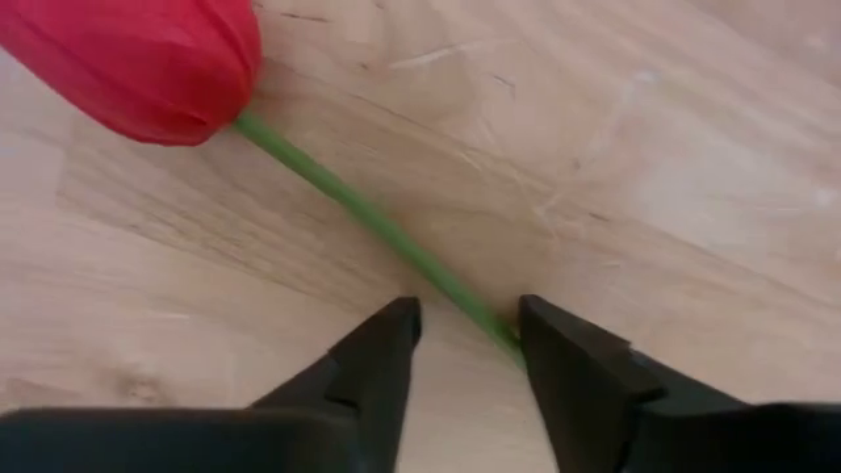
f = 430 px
Compute the depth of the red tulip at (375, 225) in camera coordinates. Answer in a sentence.
=> The red tulip at (375, 225) sits 10.3 cm from the camera.
How far must the end effector travel sideways and vertically to aim directly at the red tulip at (375, 225)? Answer in a sentence.
=> The end effector points straight at the red tulip at (375, 225) after shifting 2.2 cm to the left and 2.4 cm up.
